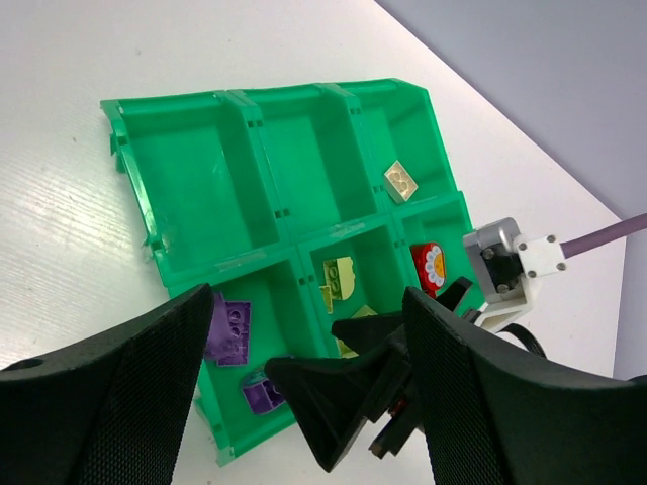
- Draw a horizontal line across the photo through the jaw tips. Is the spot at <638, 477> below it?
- Yes.
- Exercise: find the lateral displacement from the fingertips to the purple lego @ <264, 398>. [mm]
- Left by 51 millimeters.
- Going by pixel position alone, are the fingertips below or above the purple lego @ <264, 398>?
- Above.
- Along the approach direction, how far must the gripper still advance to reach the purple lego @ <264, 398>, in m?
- 0.047 meters.
